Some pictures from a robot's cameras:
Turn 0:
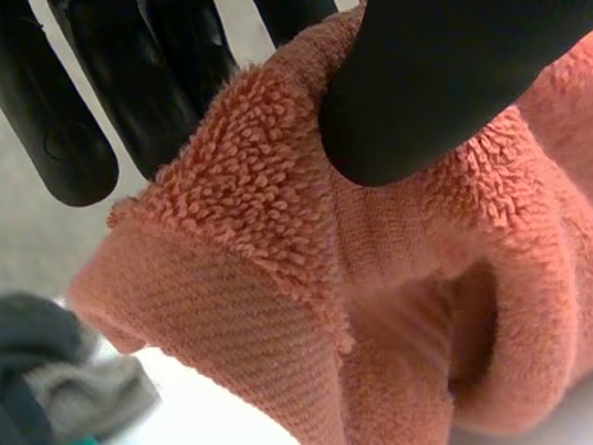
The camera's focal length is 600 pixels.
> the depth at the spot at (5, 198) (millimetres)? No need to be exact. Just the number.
631
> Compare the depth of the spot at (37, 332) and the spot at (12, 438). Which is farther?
spot at (37, 332)
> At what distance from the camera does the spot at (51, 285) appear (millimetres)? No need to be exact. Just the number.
681
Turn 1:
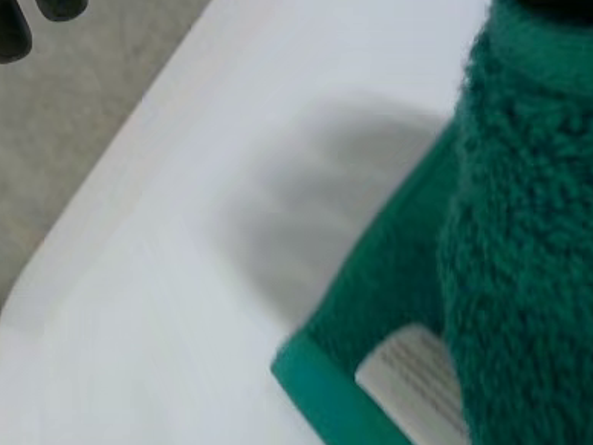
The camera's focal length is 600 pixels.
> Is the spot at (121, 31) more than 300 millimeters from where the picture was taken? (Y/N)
Y
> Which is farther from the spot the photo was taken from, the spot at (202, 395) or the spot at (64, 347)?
spot at (64, 347)
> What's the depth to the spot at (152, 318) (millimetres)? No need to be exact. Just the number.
298
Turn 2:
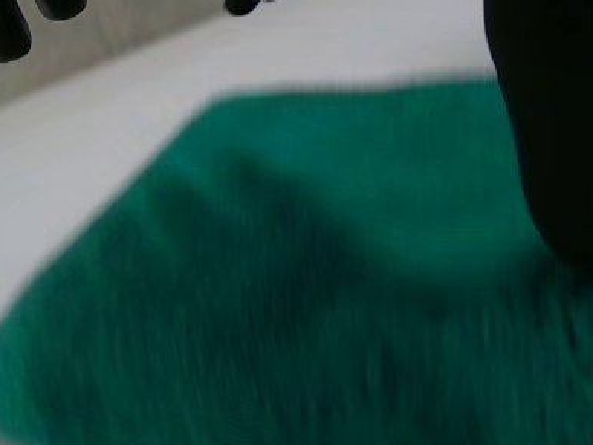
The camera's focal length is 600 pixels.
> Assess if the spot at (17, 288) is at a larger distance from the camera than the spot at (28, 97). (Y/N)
N
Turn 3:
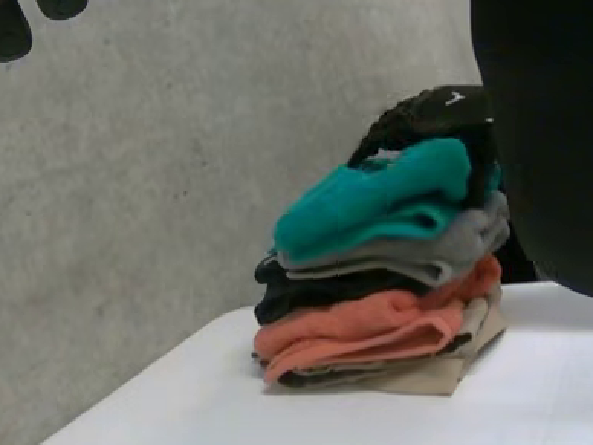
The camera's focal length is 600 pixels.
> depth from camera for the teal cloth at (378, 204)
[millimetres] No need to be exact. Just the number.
570
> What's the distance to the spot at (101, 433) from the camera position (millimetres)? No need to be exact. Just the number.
679
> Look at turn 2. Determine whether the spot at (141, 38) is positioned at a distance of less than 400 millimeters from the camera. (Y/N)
N
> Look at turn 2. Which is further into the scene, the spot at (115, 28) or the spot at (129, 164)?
spot at (115, 28)
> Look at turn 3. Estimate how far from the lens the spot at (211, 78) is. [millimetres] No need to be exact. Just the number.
1068
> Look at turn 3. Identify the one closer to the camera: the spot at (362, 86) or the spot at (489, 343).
spot at (489, 343)
